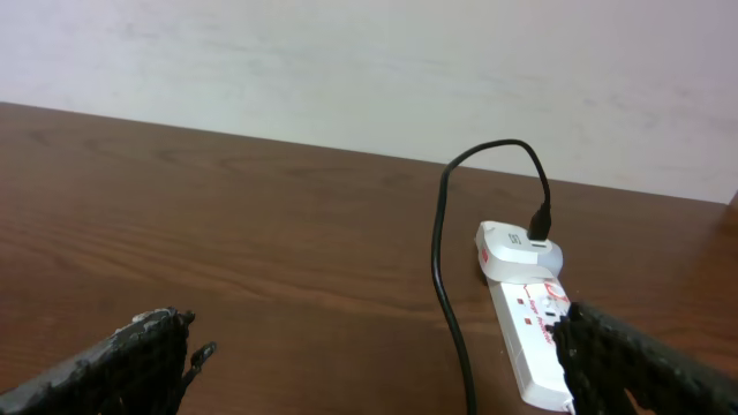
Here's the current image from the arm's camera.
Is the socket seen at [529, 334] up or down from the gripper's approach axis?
down
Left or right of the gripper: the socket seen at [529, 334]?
right
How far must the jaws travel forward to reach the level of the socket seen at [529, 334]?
15.1 centimeters
